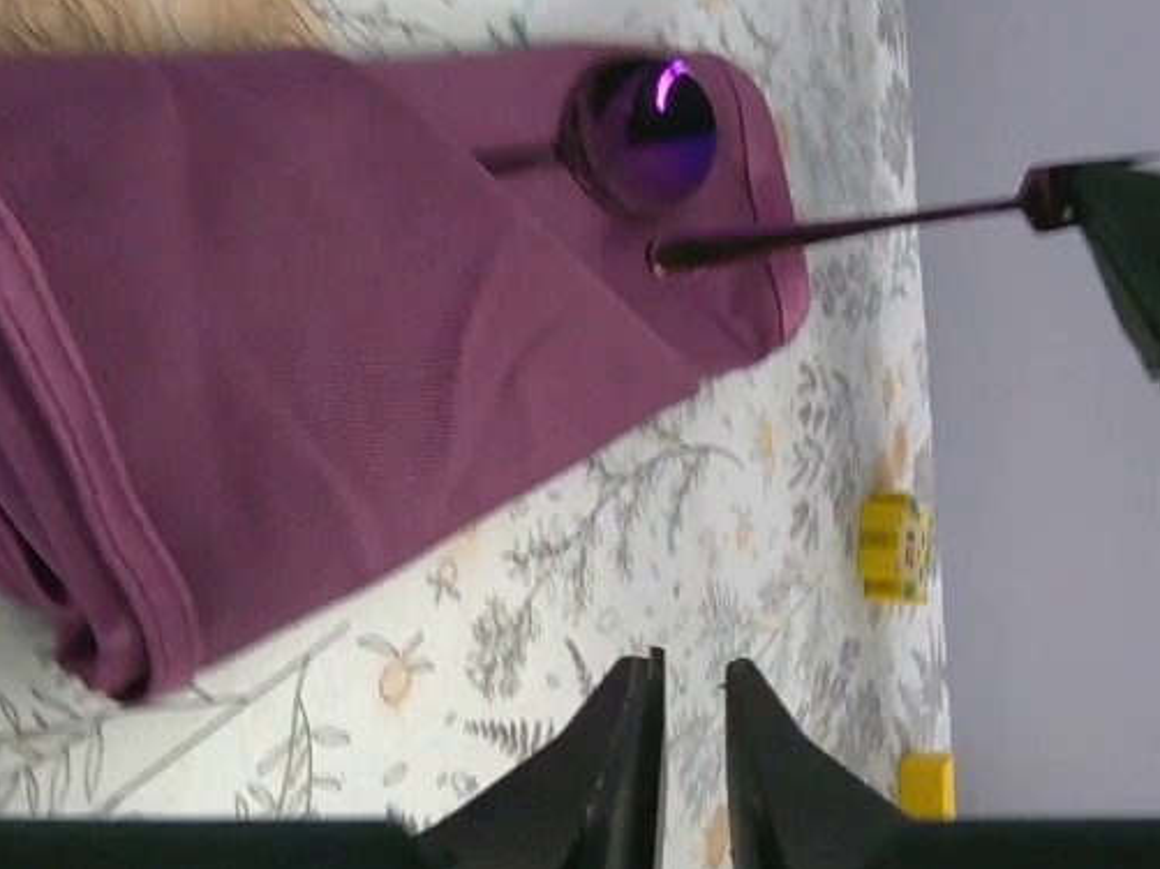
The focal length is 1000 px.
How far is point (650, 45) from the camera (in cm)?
29.7
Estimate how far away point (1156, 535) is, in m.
0.645
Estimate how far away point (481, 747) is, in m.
0.232
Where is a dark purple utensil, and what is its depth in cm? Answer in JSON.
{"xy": [634, 144], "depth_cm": 25.6}
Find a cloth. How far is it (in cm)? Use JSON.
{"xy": [218, 380], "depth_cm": 14.6}
